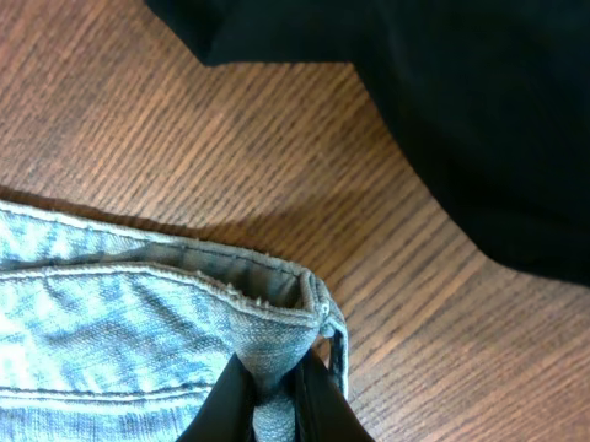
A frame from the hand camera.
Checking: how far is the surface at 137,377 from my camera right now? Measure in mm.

The camera sees the surface at 137,377 at a depth of 118 millimeters.

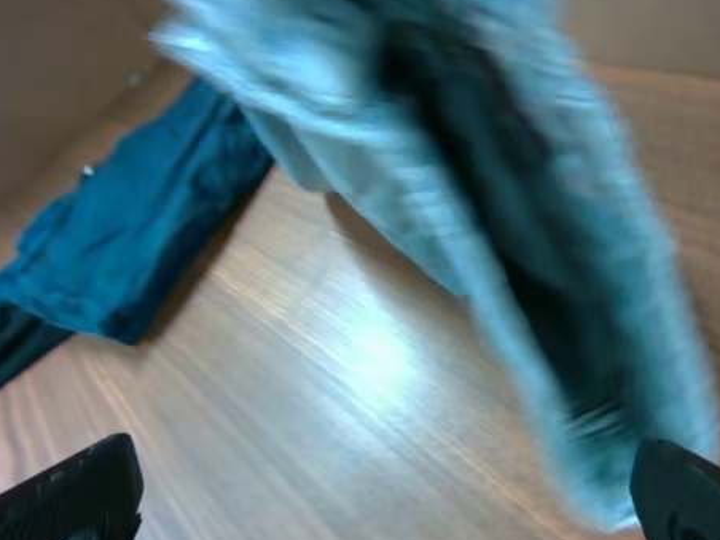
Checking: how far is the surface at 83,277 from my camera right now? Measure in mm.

The camera sees the surface at 83,277 at a depth of 550 millimeters.

